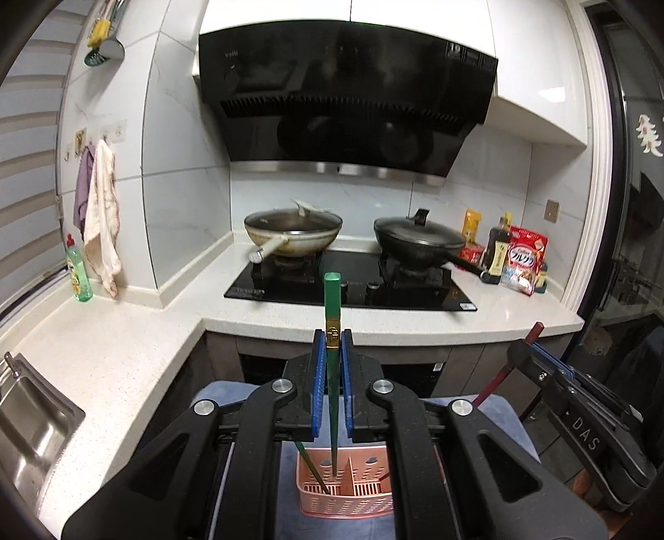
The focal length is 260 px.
**Which is closest to the camera between the spot at pixel (259, 191) and the spot at pixel (303, 148)?**
The spot at pixel (303, 148).

**Which is closest to the camera between the spot at pixel (408, 213) and the spot at pixel (503, 101)?**
The spot at pixel (503, 101).

**Which is closest to the camera between the spot at pixel (517, 150) and the spot at pixel (497, 324)?**
The spot at pixel (497, 324).

**How far away does the spot at pixel (182, 121) sit from the point where this was shot (centimetres)?**
About 56.0 cm.

**need distance the spot at pixel (497, 324) to the spot at pixel (182, 121)
I need it in centimetres.**
About 110.0 cm.

**Next, the distance between the spot at pixel (259, 191) and the spot at pixel (408, 213). I need it in centimetres.**
About 65.2 cm.

